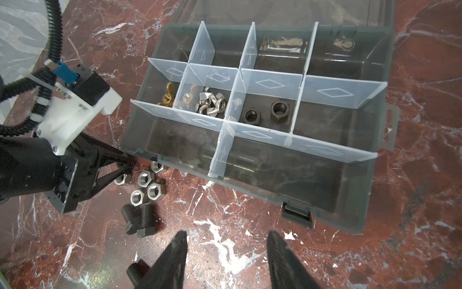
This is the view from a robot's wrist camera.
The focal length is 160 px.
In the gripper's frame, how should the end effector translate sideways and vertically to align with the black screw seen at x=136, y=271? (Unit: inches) The sideways and vertical offset from the gripper's axis to the black screw seen at x=136, y=271 is 4.8 inches to the left and 6.4 inches down.
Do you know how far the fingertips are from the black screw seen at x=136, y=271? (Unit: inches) About 8.4 inches from the black screw seen at x=136, y=271.
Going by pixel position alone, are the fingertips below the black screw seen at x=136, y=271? No.
